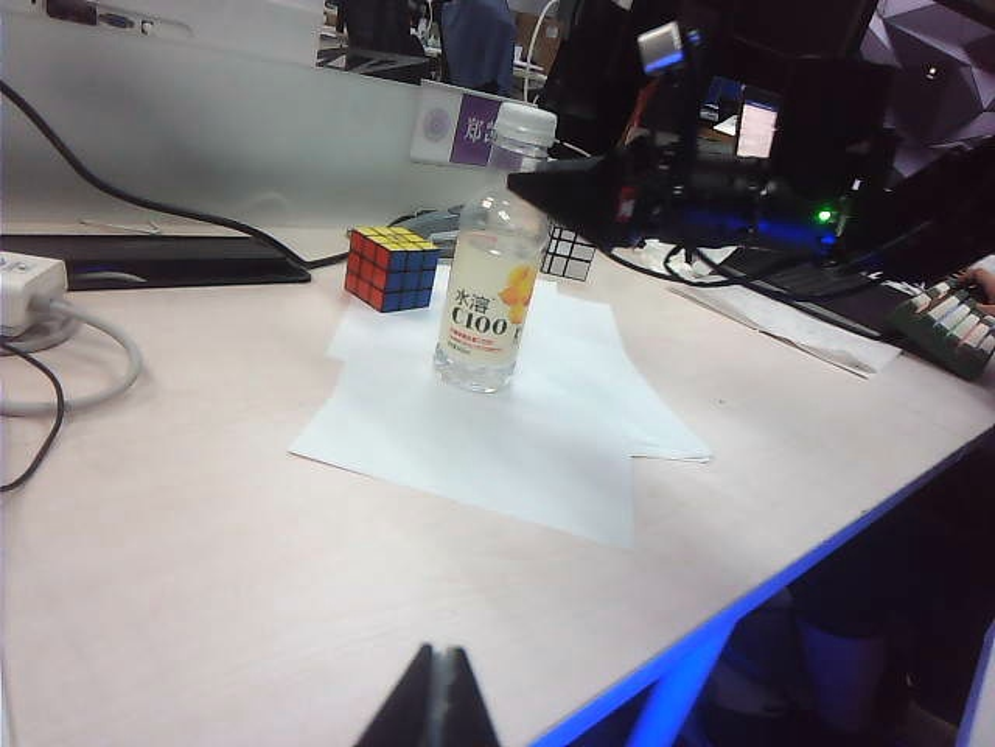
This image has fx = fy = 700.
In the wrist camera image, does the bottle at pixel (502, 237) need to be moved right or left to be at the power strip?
left

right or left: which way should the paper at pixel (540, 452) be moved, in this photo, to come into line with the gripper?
left

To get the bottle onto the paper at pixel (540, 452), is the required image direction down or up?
down

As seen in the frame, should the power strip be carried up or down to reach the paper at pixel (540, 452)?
down

